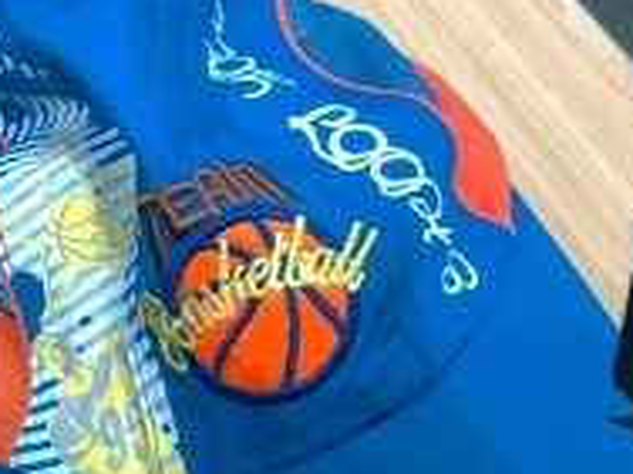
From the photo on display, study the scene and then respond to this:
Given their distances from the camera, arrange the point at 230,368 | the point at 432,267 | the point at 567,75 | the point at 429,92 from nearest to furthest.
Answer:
the point at 230,368, the point at 432,267, the point at 429,92, the point at 567,75

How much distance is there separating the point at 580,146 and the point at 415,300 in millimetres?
382

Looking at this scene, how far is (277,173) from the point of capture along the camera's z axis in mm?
134

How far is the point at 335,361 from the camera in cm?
13.1

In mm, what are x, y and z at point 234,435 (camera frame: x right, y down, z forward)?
(-15, 36, 132)

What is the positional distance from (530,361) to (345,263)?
1.99 inches

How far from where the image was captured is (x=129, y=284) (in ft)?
0.465

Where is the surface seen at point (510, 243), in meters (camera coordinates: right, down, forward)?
(0.044, 0.001, 0.173)

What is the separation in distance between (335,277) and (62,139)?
67mm

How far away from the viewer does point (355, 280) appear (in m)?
0.132

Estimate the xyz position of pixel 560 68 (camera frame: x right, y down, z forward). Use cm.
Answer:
(16.4, -11.5, 51.1)

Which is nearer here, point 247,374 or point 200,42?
point 247,374

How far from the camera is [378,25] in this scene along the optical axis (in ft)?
1.635

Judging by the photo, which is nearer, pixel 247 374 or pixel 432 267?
pixel 247 374

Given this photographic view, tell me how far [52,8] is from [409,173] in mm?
78

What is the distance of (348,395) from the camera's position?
0.133 metres

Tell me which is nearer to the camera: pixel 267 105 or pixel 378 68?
pixel 267 105

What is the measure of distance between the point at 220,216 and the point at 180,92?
34 mm

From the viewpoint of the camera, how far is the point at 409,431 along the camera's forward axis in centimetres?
14.2

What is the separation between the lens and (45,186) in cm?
14.5

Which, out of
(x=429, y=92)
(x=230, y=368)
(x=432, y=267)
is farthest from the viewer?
(x=429, y=92)

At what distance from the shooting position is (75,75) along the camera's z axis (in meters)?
0.132

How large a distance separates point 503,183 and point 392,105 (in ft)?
0.130
